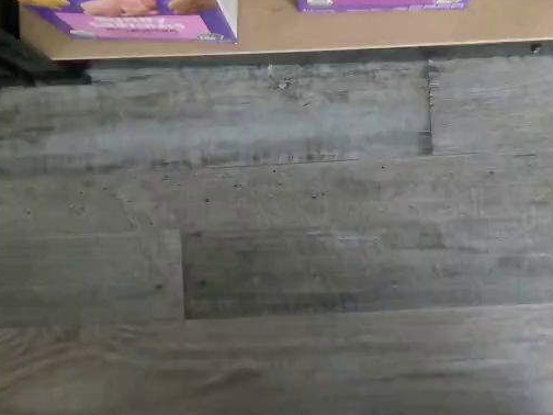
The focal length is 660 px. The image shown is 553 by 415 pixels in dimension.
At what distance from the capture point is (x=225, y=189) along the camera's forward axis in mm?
633

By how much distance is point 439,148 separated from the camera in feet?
2.018

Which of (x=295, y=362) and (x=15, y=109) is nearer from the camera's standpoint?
(x=295, y=362)

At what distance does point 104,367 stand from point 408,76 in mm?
398

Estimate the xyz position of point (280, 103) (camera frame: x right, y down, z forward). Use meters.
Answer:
(0.004, -0.098, 0.634)

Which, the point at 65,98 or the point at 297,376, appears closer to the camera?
the point at 297,376

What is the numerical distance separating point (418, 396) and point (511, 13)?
0.345 m

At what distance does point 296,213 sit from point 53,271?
24.0cm

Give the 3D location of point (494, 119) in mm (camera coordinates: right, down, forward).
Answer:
(203, -82, 612)

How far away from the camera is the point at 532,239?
600mm

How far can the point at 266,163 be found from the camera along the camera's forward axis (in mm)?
631

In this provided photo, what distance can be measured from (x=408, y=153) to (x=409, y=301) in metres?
0.139

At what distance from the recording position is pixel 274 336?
61.9 centimetres

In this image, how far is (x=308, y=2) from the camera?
53.8cm

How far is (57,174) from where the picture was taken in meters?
0.652

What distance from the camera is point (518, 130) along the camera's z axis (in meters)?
0.609

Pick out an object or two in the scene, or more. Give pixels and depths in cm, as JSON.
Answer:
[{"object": "pink-banded box", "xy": [116, 1], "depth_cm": 46.3}]
